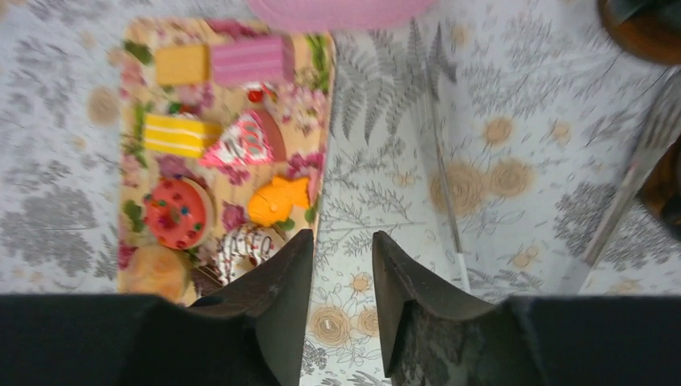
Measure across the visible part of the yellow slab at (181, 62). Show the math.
Physical size ≈ 3.4 cm
Opposite edges: (181, 46), (183, 84)
Size in the image = √((183 - 181)² + (84 - 46)²) = 38 px
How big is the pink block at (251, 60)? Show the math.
Physical size ≈ 7.0 cm
Opposite edges: (210, 64), (293, 57)
Size in the image = √((293 - 210)² + (64 - 57)²) = 83 px
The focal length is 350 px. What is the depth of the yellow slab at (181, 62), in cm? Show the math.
Distance from the camera = focal length × physical size / size in the image = 350 × 3.4 / 38 = 31.3 cm
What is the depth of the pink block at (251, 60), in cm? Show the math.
Distance from the camera = focal length × physical size / size in the image = 350 × 7.0 / 83 = 29.5 cm
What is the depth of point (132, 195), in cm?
36.1
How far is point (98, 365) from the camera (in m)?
0.030
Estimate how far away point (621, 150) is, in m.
0.254
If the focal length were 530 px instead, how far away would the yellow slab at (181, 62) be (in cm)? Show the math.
Distance from the camera = focal length × physical size / size in the image = 530 × 3.4 / 38 = 47.4 cm
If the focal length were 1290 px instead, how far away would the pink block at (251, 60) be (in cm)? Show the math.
Distance from the camera = focal length × physical size / size in the image = 1290 × 7.0 / 83 = 108.8 cm
